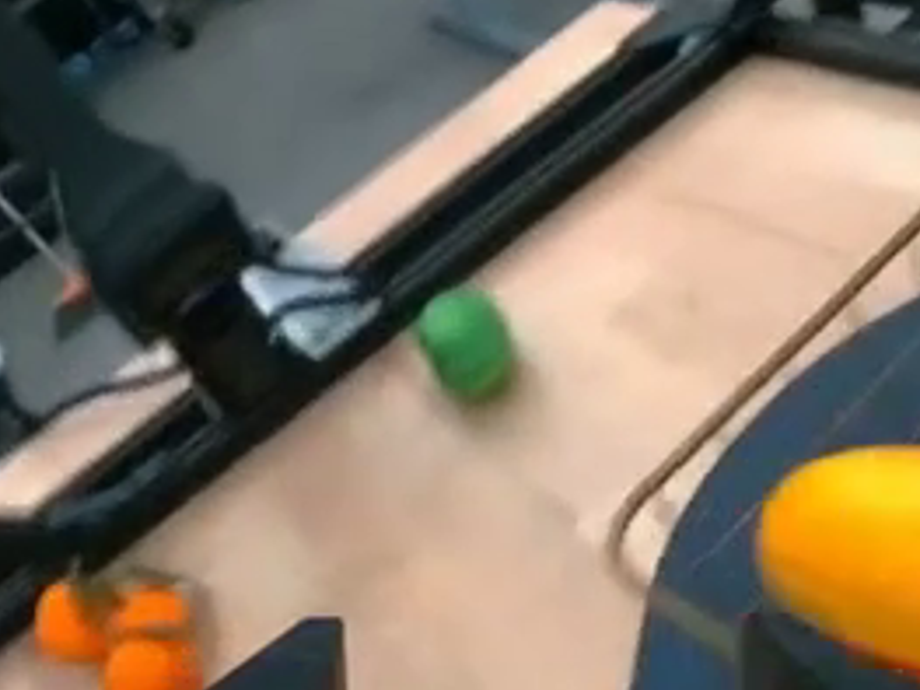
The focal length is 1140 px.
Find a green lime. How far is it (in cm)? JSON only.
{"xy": [463, 334], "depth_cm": 55.9}
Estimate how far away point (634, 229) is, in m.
0.625
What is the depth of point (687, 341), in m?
0.543
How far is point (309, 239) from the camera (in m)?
0.771
